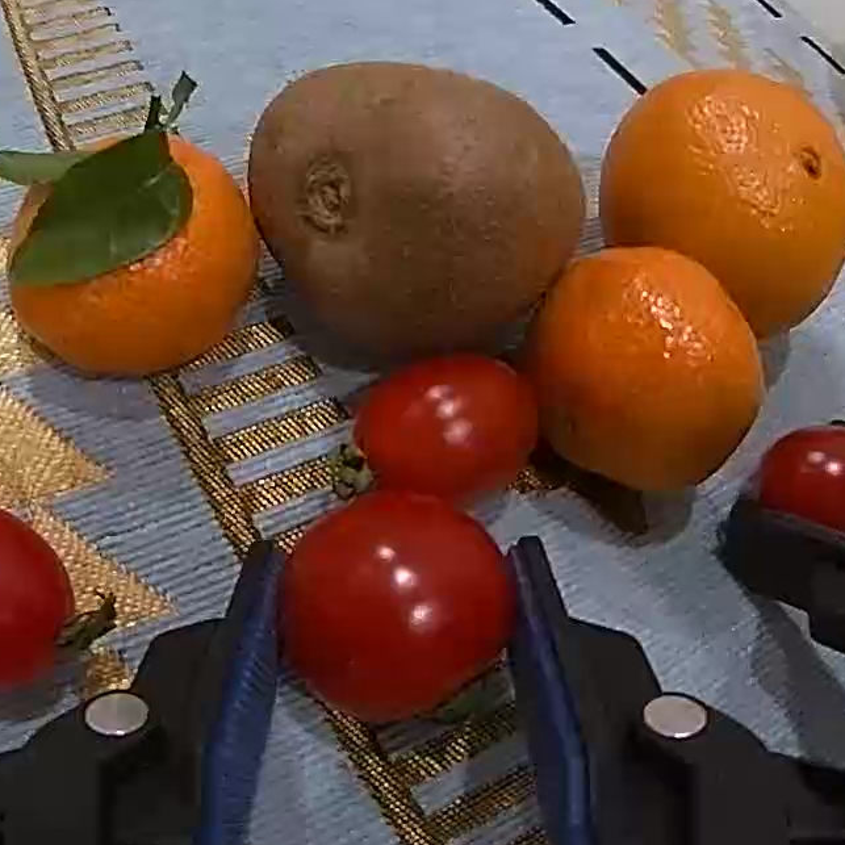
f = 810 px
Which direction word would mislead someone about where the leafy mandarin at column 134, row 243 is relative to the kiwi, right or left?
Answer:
right
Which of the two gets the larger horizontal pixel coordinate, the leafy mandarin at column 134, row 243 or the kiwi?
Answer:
the kiwi
